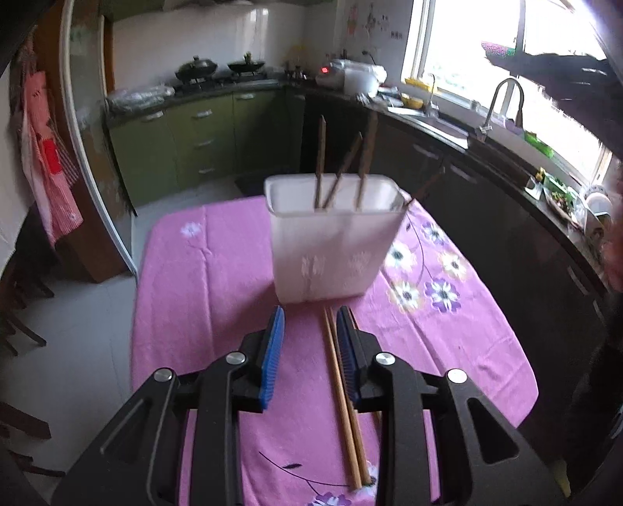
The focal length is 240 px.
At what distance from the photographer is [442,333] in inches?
11.96

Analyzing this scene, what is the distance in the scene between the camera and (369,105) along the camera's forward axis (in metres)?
1.000

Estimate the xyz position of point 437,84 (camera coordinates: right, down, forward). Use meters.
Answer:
(0.880, -1.168, 1.149)

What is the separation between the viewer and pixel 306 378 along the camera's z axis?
10.10 inches

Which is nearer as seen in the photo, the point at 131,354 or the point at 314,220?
the point at 314,220

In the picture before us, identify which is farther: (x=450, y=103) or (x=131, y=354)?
(x=450, y=103)

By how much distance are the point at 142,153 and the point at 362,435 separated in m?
1.799

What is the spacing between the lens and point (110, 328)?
0.900 metres

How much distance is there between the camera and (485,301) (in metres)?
0.347

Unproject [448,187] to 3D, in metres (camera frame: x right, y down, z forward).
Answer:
(0.554, -0.272, 0.812)

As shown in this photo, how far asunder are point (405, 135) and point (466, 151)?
0.284m

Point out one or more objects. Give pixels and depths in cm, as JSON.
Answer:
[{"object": "table", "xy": [187, 296], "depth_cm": 31.5}, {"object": "white container", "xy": [330, 249], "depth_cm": 25.1}]

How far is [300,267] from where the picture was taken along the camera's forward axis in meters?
0.267

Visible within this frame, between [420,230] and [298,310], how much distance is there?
31.3cm

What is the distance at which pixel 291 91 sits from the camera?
1.410m

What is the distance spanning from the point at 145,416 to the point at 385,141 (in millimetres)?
1182

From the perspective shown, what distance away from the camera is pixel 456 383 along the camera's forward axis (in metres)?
0.061

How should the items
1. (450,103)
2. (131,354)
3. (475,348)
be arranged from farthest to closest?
(450,103)
(475,348)
(131,354)
